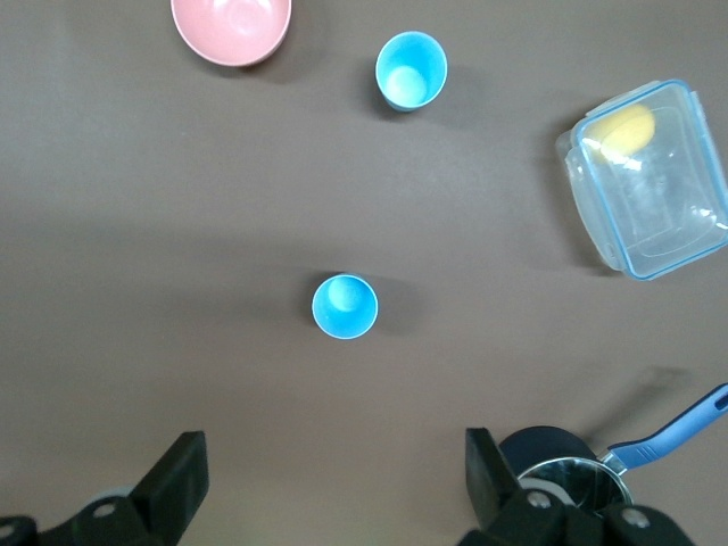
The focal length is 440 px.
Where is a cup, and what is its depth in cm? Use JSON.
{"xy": [411, 71], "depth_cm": 53.8}
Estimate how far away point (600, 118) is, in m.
0.497
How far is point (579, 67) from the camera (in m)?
0.537
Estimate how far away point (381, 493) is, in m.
0.645
